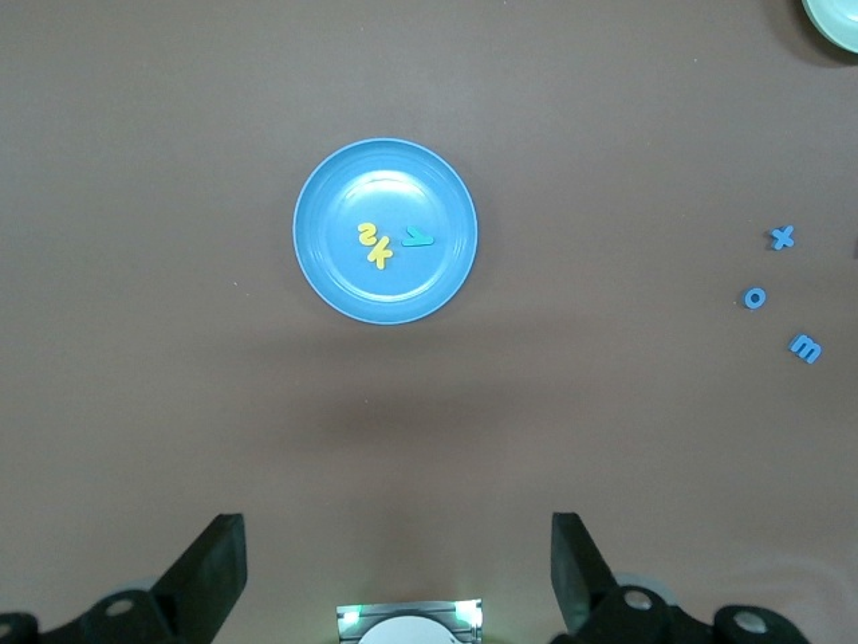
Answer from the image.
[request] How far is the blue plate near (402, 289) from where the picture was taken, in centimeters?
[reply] Approximately 59.0 centimeters.
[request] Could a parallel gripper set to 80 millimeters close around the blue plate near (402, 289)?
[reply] No.
